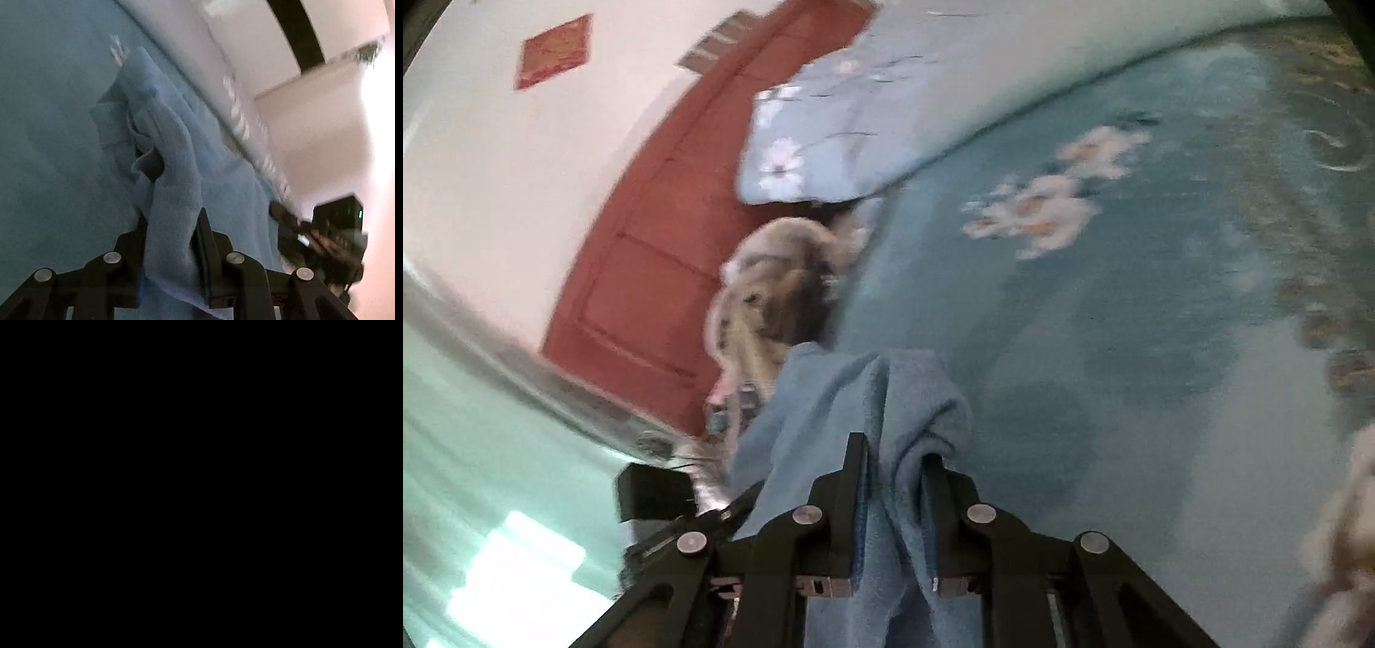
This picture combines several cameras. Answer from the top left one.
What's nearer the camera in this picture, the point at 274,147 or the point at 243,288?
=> The point at 243,288
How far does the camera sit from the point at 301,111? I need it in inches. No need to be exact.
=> Approx. 115 inches
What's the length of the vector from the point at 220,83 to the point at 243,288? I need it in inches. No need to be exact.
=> Approx. 25 inches
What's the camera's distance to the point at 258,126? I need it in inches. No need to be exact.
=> Approx. 40 inches
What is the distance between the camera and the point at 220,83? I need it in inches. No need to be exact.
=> Approx. 25 inches
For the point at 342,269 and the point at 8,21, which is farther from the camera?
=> The point at 342,269
